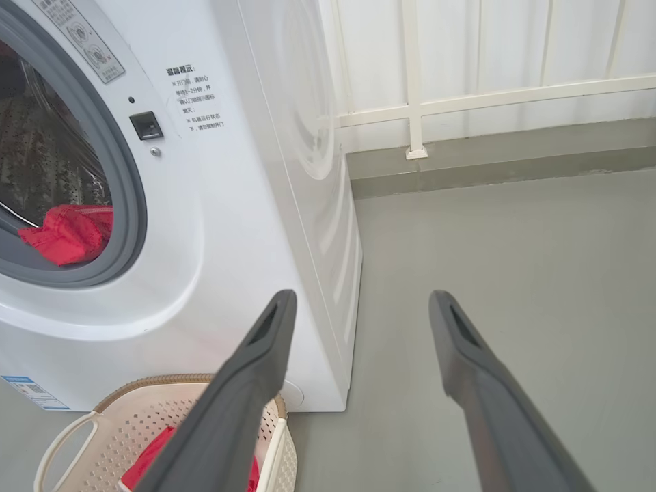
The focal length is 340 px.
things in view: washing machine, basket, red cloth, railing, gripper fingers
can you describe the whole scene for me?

a white front-loading washing machine stands on a plain grey floor with its door open and red fabric at the opening. a light-coloured basket with more red fabric sits in front of it, and a pale railing runs along the back. two dark gripper fingers reach in from the bottom.

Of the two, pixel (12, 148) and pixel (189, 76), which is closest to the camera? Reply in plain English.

Comparing pixel (12, 148) and pixel (189, 76), the smaller distance from the camera belongs to pixel (189, 76).

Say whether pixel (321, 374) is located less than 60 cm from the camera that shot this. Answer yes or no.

Yes.

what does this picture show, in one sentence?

a gripper's view of an open washing machine with red laundry in it and a laundry basket on the floor in front.

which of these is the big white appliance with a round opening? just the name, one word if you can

washer

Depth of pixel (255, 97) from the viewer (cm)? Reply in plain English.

Measured from the camera, pixel (255, 97) is 29.5 cm away.

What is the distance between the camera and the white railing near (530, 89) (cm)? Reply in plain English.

In camera coordinates, the white railing near (530, 89) has a depth of 107.8 cm.

